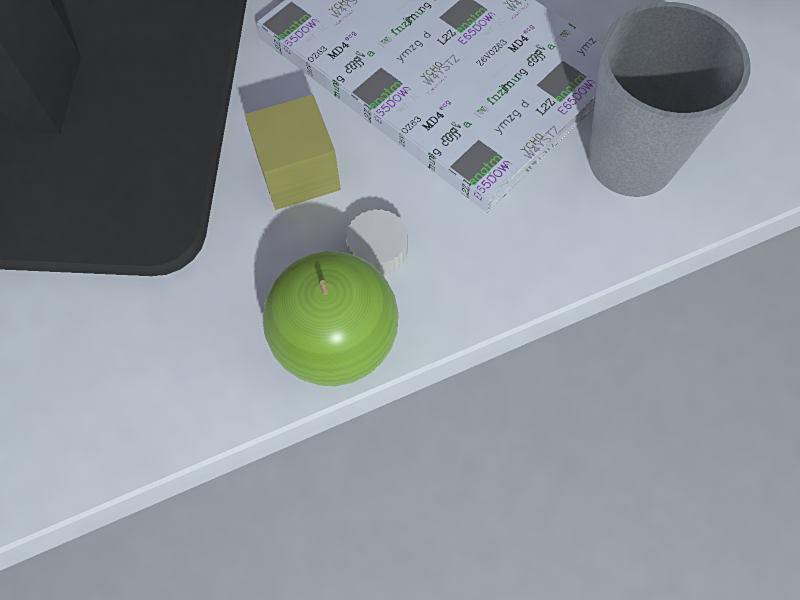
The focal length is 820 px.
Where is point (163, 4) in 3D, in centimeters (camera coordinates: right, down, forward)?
(-14.5, -18.1, 50.6)

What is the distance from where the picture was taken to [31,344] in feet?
1.395

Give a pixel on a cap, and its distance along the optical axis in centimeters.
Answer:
(378,240), 43.0 centimeters

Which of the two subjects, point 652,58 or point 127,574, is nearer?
point 652,58

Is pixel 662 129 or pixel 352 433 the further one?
pixel 352 433

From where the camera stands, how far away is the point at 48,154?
18.17 inches

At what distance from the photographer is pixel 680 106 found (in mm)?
445

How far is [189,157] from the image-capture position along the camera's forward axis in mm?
459

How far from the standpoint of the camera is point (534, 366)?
44.01 inches

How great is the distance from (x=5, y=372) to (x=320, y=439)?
26.92 inches

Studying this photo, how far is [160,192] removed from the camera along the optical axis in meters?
0.450

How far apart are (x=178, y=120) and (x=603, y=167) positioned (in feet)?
0.786

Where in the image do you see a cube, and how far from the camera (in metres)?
[294,151], 0.426 metres

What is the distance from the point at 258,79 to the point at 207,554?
2.329ft

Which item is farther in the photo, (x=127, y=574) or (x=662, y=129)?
(x=127, y=574)

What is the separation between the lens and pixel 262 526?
1.035 meters

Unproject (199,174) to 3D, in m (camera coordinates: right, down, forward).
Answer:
(-0.111, -0.069, 0.455)

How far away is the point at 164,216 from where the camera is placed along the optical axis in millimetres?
444

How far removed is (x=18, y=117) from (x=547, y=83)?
296 millimetres
